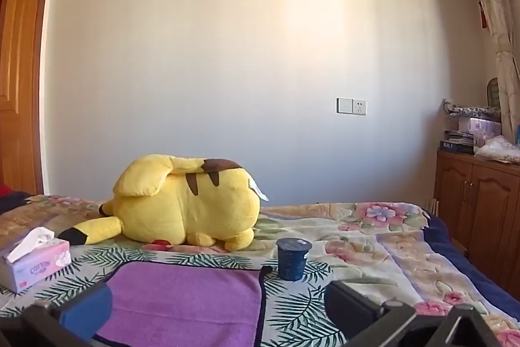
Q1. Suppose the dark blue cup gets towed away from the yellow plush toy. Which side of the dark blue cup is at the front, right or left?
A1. Right

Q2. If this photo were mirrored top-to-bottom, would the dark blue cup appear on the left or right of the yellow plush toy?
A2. Right

